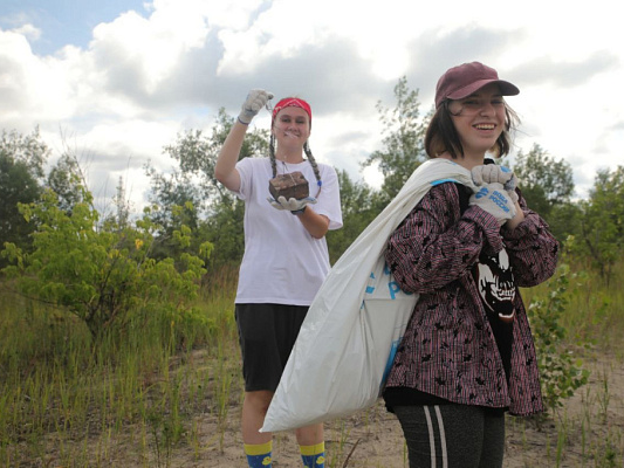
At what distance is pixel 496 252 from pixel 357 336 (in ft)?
1.53

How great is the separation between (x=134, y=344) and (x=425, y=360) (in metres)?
3.70

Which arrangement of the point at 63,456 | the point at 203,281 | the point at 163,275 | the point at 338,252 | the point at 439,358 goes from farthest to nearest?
the point at 338,252 > the point at 203,281 > the point at 163,275 > the point at 63,456 > the point at 439,358

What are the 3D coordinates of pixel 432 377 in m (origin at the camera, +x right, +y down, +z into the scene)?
(0.32, 0.38, 1.36)

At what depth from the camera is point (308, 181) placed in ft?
7.61

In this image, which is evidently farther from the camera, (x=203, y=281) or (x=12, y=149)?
(x=12, y=149)

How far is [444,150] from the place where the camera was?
1.66 m

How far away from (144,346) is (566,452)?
11.5ft

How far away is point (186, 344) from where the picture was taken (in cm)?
541

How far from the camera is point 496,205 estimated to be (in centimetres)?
149

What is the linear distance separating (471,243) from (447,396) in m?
0.40

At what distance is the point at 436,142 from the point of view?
65.8 inches

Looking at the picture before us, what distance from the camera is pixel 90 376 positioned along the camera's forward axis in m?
4.13

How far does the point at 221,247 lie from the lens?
12.0 m

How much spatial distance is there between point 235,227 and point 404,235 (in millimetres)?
11738

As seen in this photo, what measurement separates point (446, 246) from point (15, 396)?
3638 mm

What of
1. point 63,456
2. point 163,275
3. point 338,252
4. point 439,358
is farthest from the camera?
point 338,252

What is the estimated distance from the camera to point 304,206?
219 cm

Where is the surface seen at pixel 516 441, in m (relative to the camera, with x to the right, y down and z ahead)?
(1.27, 1.29, 3.17)

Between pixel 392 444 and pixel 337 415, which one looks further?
pixel 392 444

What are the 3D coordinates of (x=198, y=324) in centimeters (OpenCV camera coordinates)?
(-117, 94, 537)

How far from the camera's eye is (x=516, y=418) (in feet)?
11.4

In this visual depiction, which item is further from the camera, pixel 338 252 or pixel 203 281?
pixel 338 252
